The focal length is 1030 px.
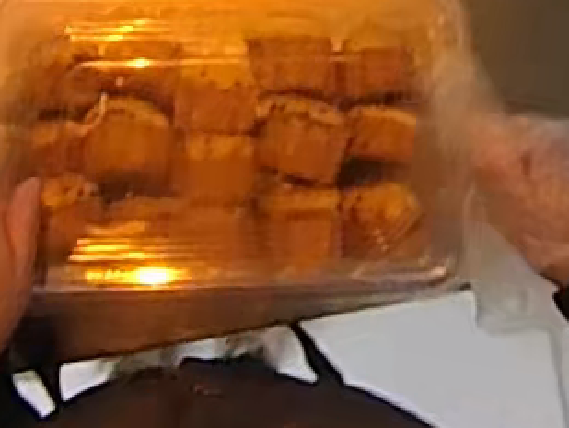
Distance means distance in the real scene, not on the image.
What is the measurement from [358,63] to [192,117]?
9.0 cm

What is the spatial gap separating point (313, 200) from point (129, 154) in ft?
0.304

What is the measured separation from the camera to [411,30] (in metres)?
0.520

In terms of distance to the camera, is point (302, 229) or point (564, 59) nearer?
point (302, 229)

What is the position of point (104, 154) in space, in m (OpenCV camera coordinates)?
(-0.088, -0.029, 0.495)

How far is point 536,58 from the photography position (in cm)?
63.0

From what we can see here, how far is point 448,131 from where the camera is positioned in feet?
1.595

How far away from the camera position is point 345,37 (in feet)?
1.713

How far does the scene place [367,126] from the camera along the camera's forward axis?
1.705ft

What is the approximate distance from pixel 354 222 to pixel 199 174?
7.9 cm

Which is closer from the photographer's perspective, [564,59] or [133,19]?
[133,19]

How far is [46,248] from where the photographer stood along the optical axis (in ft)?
1.602

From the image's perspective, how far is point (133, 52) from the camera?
1.671ft

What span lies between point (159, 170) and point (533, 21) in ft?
0.878

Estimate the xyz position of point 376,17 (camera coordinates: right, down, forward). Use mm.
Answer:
(47, -100, 523)

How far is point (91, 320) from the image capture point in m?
0.540

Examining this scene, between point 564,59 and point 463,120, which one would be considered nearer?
point 463,120

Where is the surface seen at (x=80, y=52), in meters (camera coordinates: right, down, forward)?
(-0.101, -0.080, 0.501)

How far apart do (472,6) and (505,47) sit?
0.106ft

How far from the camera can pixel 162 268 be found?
50.0 centimetres

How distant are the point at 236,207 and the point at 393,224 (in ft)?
0.251
